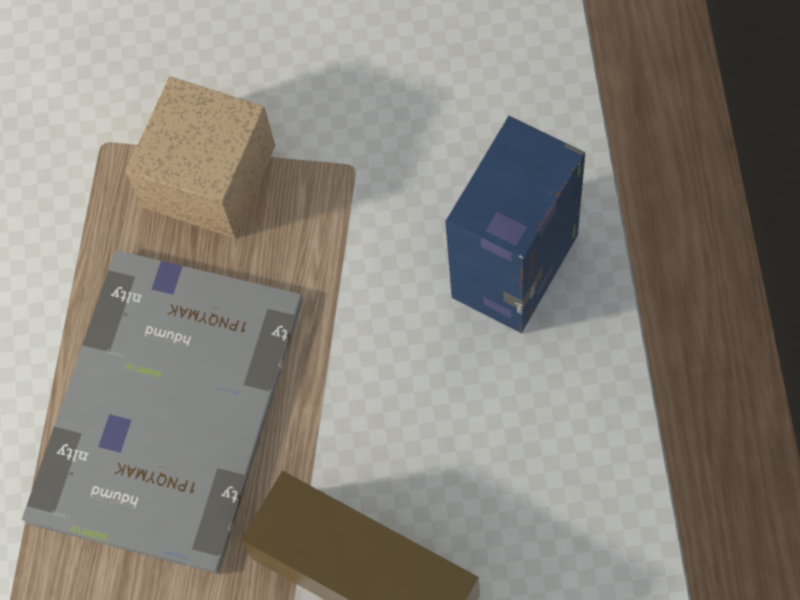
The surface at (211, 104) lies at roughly 1.48 m from the camera.
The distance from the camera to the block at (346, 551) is 1.35 m.
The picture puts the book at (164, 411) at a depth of 1.45 m.
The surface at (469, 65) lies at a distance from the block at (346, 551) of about 0.44 m.
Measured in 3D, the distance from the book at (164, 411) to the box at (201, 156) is 0.20 m.
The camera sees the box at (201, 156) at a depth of 1.46 m.
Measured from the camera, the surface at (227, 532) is 1.42 m away.
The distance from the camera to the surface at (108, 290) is 1.49 m.
